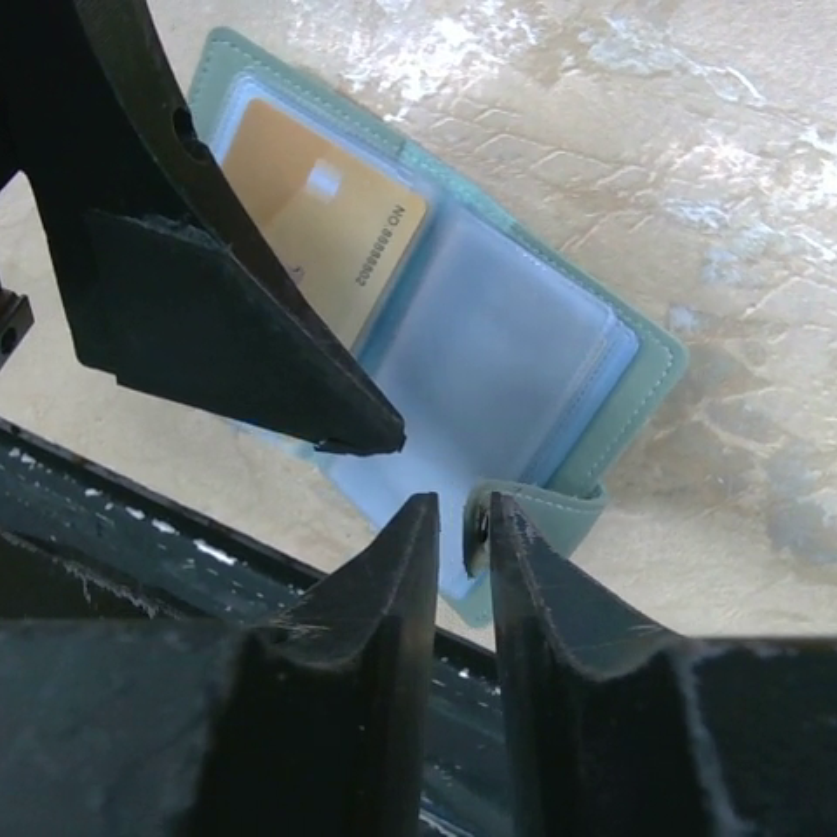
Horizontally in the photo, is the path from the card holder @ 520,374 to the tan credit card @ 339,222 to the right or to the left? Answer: left
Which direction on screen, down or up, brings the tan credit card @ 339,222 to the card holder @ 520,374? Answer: down
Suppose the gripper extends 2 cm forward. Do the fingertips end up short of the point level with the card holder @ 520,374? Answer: Yes.
